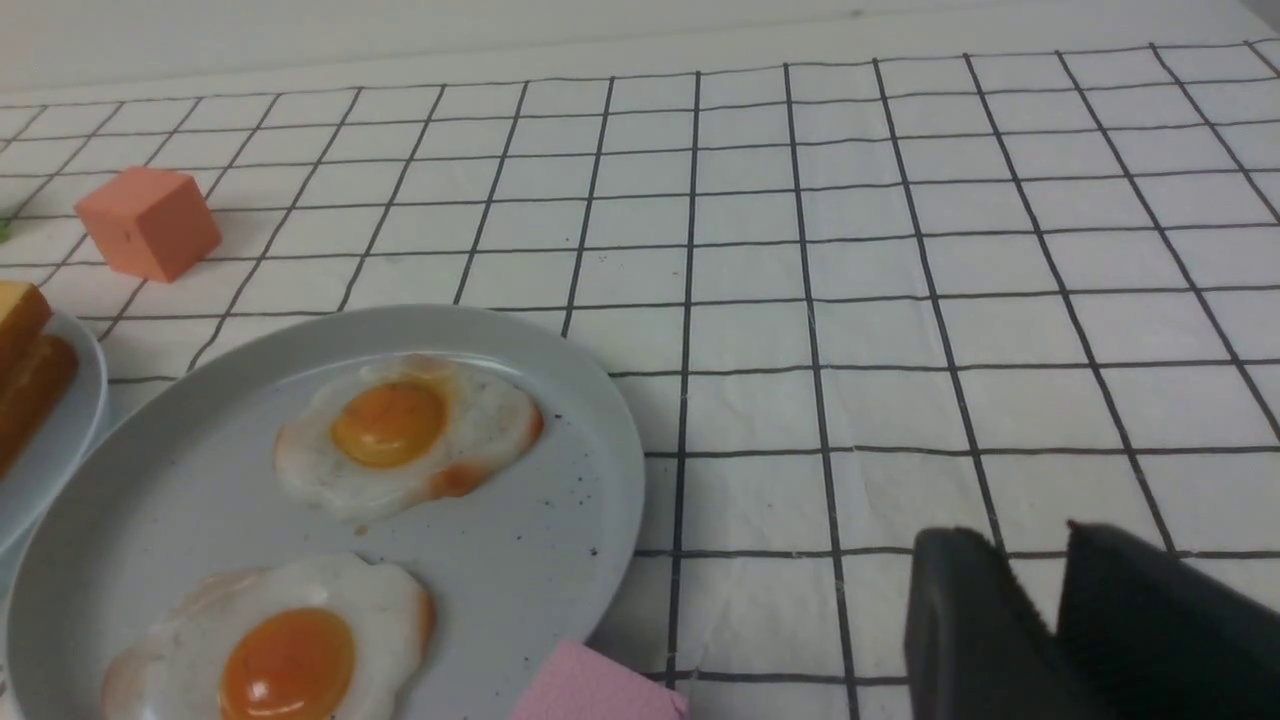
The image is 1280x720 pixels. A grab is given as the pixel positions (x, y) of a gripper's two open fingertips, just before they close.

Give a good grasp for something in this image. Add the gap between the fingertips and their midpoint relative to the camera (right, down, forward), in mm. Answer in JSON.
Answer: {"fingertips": [[66, 255], [248, 226]], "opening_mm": 79, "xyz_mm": [-223, -60, 406]}

